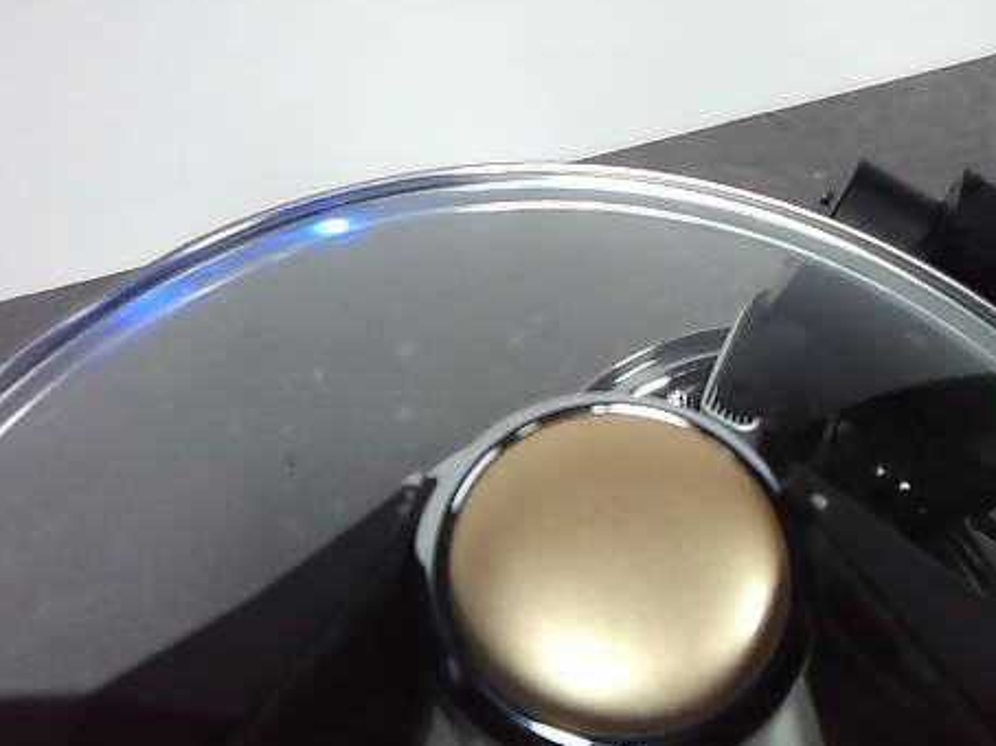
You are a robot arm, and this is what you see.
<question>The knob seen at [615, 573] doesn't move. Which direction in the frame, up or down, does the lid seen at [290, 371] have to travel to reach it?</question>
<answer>down</answer>
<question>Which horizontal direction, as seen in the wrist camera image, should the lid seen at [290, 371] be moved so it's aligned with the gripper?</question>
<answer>right</answer>
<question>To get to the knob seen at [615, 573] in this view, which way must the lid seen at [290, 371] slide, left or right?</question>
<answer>right</answer>
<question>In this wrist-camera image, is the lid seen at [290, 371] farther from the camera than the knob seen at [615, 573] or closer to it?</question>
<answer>farther</answer>
